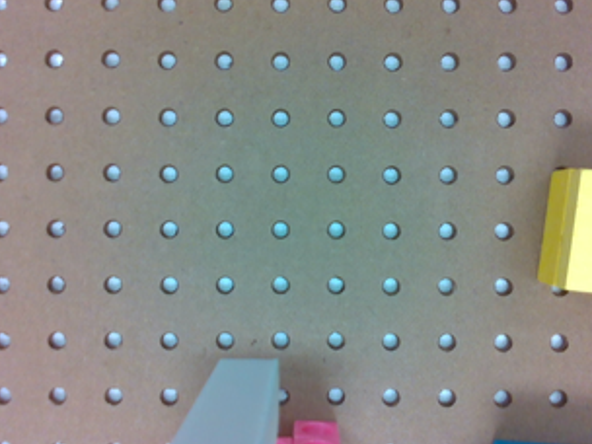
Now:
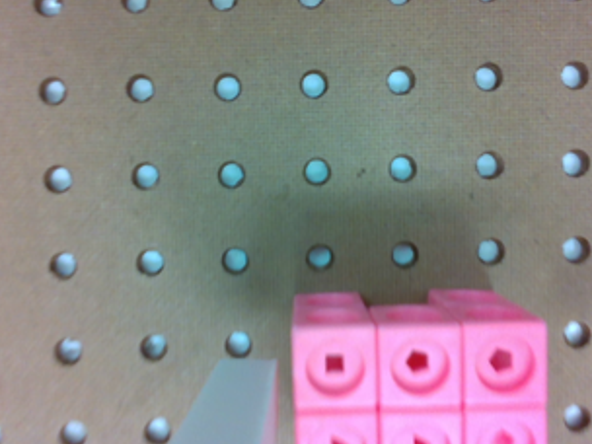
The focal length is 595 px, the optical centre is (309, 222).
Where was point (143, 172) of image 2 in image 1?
[111, 337]
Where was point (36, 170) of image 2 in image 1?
[43, 333]
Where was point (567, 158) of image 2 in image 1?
[387, 337]
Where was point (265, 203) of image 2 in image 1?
[190, 360]
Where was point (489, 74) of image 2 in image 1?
[338, 281]
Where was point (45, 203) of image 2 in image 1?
[48, 355]
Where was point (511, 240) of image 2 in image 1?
[349, 389]
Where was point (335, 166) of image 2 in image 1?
[237, 337]
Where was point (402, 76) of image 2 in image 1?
[282, 280]
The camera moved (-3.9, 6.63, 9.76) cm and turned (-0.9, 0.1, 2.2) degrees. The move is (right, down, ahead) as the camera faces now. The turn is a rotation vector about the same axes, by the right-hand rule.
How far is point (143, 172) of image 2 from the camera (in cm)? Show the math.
Same point in image 1: (111, 337)
Lens distortion: small
With the camera's turn undone = (111, 337) rotated by (0.9, -0.1, -2.2) degrees = (115, 335)
Shift in y = 335 - 172 = 163 px
Pixels from centre = 335 - 222 = 113 px
Depth = (focal length * move down - pixels from centre * move ahead) / shift = (595 * 6.63 - 113 * 9.76) / 163 = (3944.85 - 1102.88) / 163 = 2841.97 / 163 = 17.4 cm
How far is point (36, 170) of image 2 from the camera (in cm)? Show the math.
Same point in image 1: (43, 333)
Lens distortion: small
With the camera's turn undone = (43, 333) rotated by (0.9, -0.1, -2.2) degrees = (47, 334)
Shift in y = 334 - 170 = 164 px
Pixels from centre = 334 - 222 = 112 px
Depth = (focal length * move down - pixels from centre * move ahead) / shift = (595 * 6.63 - 112 * 9.76) / 164 = (3944.85 - 1093.12) / 164 = 2851.73 / 164 = 17.4 cm
